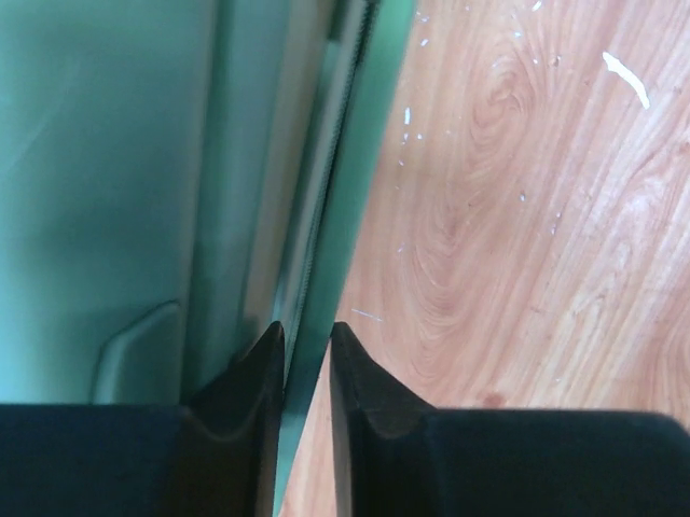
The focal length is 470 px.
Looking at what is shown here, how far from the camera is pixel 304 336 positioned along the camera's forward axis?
122mm

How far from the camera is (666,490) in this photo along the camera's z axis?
3.2cm

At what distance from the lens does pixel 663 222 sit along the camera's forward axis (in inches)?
9.96

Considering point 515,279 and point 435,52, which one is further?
point 515,279

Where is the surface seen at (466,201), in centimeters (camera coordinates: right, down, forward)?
(6.9, -3.3, 27.4)

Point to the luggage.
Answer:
[67, 162]

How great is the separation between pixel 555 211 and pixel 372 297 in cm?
12.2

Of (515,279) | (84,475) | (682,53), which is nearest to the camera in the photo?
(84,475)

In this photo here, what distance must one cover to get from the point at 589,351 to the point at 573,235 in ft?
0.251

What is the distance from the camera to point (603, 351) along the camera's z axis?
28.9 cm

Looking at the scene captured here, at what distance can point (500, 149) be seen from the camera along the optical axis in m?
0.258

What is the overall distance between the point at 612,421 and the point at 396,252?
0.263 m

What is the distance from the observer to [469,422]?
0.034 m

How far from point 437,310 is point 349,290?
0.192 ft

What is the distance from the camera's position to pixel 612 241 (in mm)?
262

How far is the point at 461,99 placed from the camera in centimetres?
25.3

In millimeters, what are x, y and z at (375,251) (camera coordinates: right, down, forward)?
(19, -4, 300)

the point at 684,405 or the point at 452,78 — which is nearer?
the point at 452,78
